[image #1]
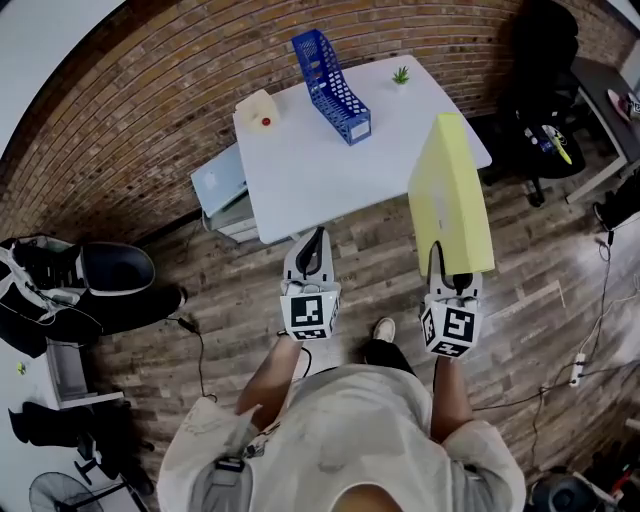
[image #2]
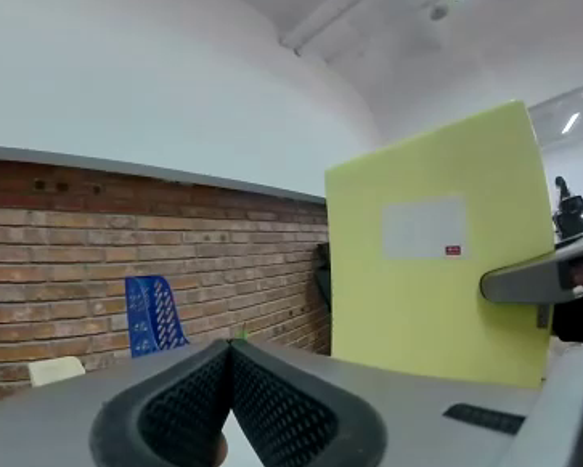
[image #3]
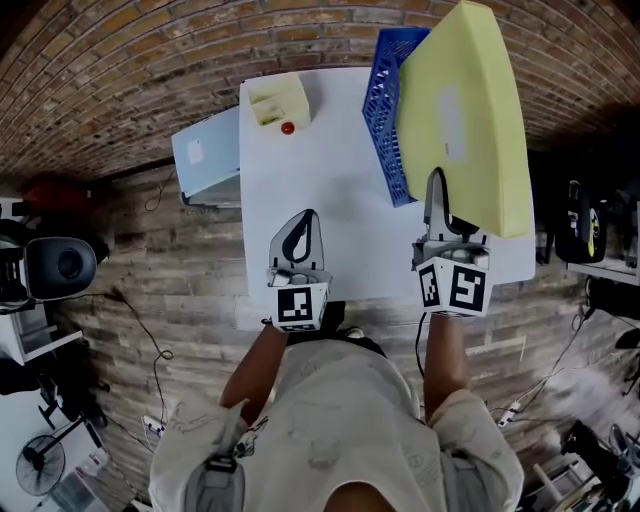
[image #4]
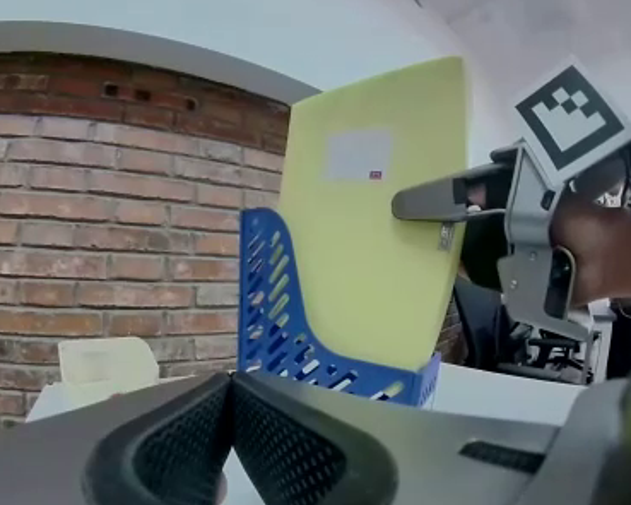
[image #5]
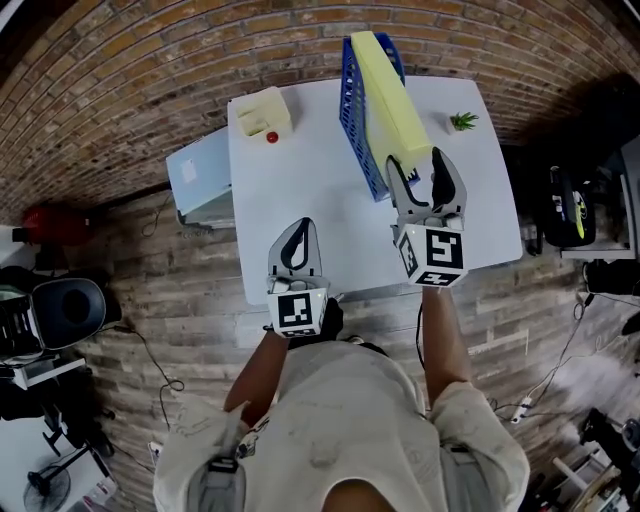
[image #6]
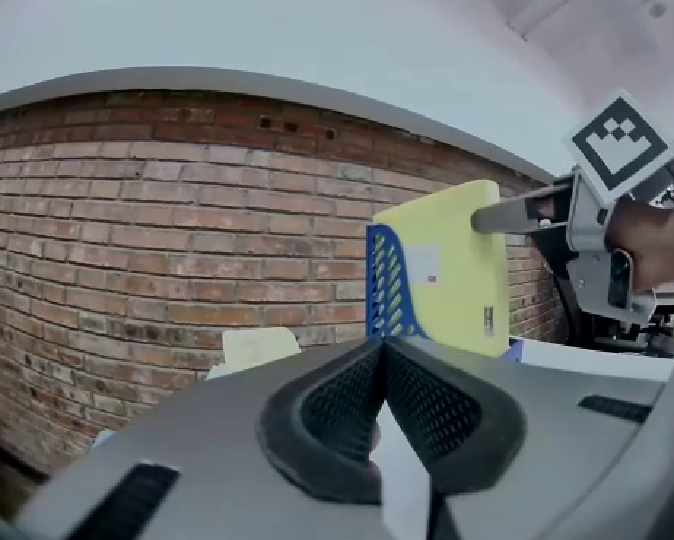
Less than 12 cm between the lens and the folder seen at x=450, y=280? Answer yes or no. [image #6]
no
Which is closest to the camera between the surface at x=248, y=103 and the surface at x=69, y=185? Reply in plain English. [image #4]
The surface at x=69, y=185 is closest.
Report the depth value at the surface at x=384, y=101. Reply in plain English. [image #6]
47.2 cm from the camera.
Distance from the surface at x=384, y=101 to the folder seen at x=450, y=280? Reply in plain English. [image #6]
About 51.7 cm, straight-line.
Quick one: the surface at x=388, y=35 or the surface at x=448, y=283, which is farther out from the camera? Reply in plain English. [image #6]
Farther: the surface at x=388, y=35
